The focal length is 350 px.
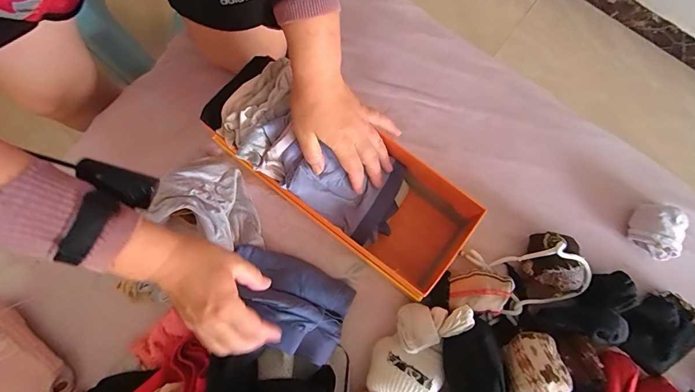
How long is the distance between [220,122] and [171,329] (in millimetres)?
274

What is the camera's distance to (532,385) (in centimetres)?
39.4

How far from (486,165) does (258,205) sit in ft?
1.162

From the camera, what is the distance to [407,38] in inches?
23.23

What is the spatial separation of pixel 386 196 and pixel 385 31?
0.965ft

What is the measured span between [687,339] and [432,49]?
53.6 centimetres

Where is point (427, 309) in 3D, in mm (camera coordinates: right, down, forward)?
(102, 144, 446)

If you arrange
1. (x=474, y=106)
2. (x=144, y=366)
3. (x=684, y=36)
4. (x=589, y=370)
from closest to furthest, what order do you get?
1. (x=589, y=370)
2. (x=144, y=366)
3. (x=474, y=106)
4. (x=684, y=36)

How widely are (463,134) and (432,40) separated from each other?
17.6 centimetres

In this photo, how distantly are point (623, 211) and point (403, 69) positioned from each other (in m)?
0.394

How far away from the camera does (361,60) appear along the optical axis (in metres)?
0.570

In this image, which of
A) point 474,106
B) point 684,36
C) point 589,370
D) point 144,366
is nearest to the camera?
point 589,370

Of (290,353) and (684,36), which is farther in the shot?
(684,36)

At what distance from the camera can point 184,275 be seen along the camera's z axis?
33.8cm

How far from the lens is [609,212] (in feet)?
1.691

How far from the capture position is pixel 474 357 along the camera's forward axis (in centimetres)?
41.1

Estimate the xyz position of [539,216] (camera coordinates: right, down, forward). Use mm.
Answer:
(285, 30, 519)

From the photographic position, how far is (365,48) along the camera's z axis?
1.890ft

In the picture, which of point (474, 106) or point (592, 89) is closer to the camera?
point (474, 106)

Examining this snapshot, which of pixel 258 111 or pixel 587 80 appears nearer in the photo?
pixel 258 111

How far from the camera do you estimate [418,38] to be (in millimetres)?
594

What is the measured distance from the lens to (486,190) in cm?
53.7

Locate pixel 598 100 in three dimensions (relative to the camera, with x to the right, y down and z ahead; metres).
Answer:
(0.755, -0.287, 1.051)
